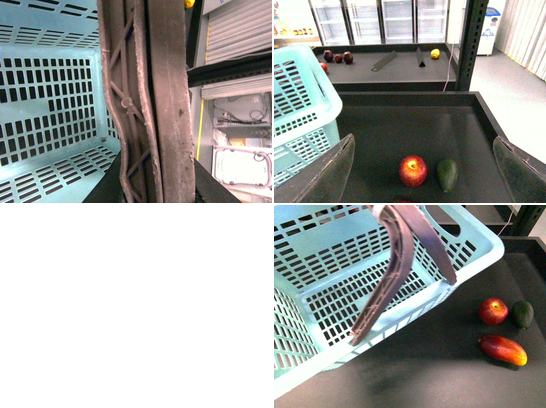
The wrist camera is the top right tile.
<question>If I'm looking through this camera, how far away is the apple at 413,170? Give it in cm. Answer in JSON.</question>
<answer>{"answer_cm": 45.5}</answer>
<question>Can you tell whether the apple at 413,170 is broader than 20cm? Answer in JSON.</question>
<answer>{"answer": false}</answer>
